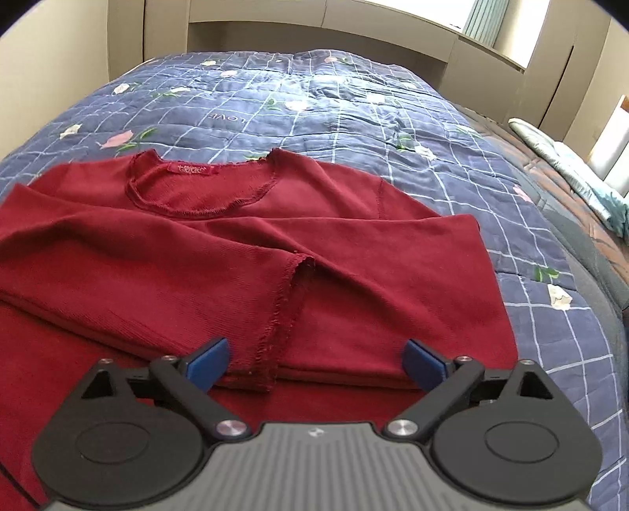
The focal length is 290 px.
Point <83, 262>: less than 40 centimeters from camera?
yep
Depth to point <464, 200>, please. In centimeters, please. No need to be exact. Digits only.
31
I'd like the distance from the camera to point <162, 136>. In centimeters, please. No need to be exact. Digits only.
32
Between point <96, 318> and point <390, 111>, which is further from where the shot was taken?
point <390, 111>
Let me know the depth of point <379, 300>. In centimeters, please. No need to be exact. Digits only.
17
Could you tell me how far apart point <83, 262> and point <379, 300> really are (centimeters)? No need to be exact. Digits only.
21
